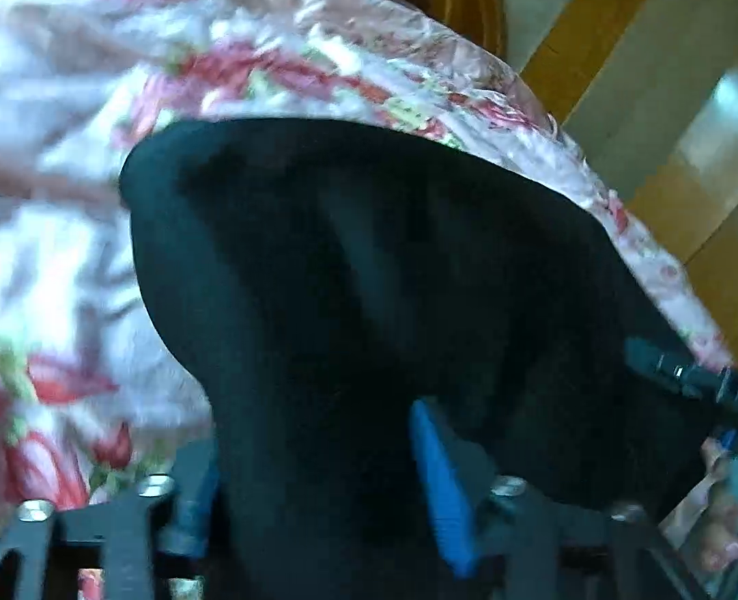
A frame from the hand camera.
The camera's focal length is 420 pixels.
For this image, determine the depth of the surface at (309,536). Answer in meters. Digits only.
0.089
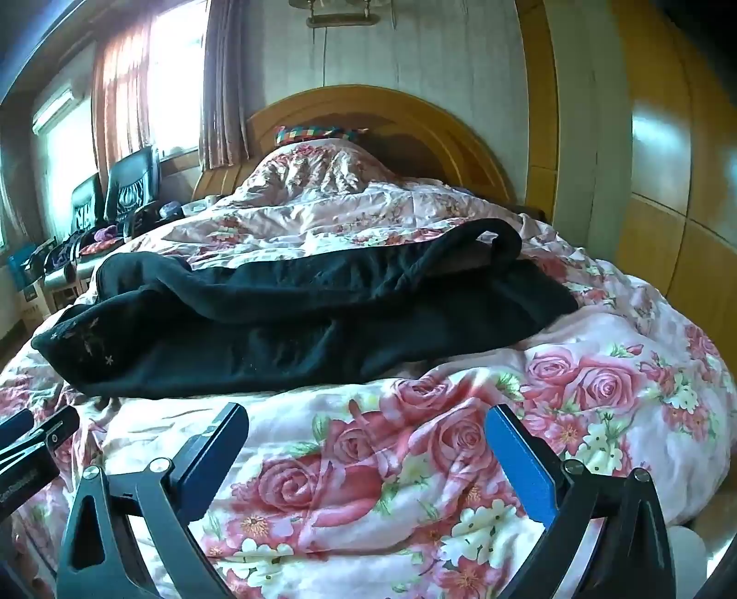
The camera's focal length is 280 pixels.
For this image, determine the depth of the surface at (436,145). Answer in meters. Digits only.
1.544
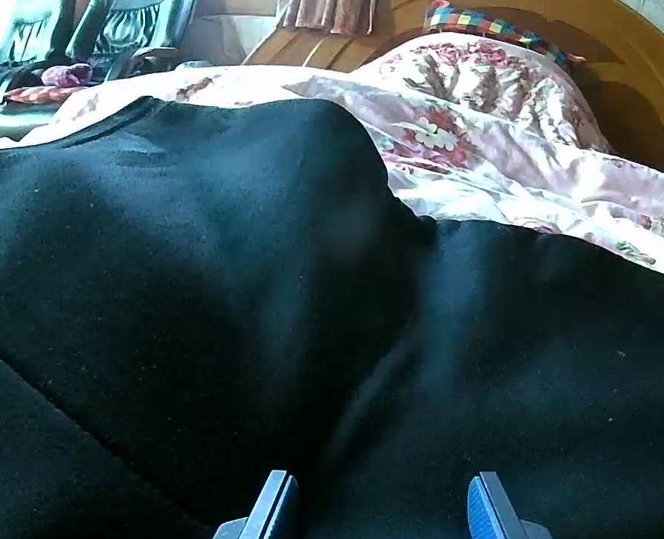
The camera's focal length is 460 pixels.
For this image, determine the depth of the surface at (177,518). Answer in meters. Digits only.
0.100
